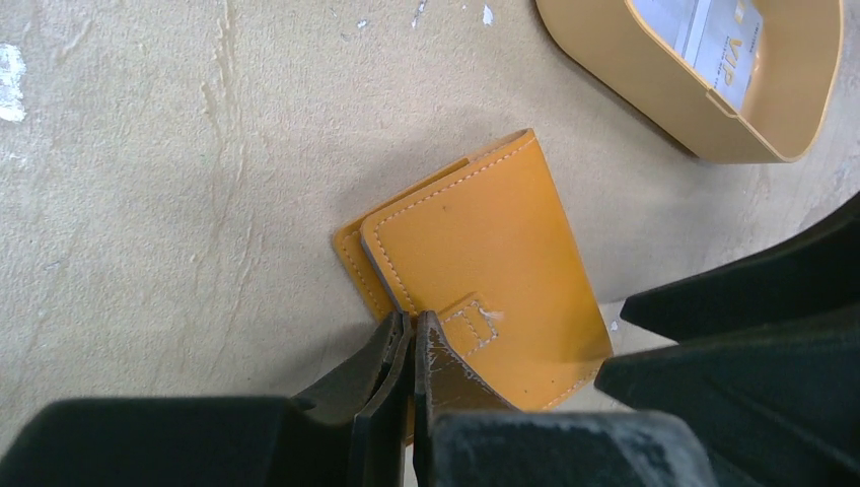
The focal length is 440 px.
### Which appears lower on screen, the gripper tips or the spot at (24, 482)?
The spot at (24, 482) is lower in the frame.

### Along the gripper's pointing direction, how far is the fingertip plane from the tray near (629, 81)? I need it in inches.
The tray near (629, 81) is 3.8 in ahead.

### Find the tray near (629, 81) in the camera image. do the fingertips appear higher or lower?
In the camera image, the fingertips appear lower than the tray near (629, 81).

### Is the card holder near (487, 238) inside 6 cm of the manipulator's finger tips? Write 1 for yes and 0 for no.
1

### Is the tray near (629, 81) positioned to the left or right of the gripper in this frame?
It's right for the tray near (629, 81).

